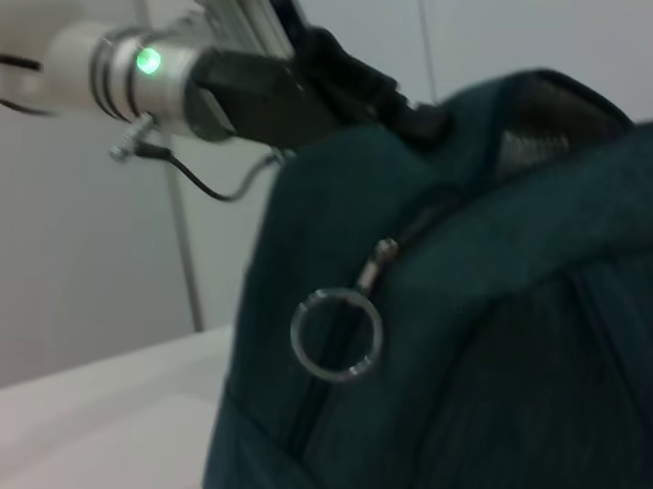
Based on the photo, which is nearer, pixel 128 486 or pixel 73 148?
pixel 128 486

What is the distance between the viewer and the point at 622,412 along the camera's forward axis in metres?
0.265

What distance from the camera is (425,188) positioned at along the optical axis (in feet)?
0.989

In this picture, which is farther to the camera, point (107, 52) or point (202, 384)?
point (202, 384)

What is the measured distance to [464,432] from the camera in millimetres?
272

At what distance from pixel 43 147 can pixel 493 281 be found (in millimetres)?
1275

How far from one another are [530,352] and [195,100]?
27.1 centimetres

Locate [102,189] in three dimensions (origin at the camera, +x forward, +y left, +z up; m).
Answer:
(1.459, 0.395, 0.097)

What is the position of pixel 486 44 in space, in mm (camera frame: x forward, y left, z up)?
(734, -142, 178)

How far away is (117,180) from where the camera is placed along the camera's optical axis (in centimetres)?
146.6

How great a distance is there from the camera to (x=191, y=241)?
148.6cm

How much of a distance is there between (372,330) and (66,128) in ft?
4.078

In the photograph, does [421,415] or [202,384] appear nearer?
[421,415]

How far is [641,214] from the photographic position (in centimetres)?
26.2

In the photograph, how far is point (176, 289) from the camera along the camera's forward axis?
1546 mm

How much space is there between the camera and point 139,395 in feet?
2.319

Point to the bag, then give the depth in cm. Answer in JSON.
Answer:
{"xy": [527, 336], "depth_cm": 26.1}

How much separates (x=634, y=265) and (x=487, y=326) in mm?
48
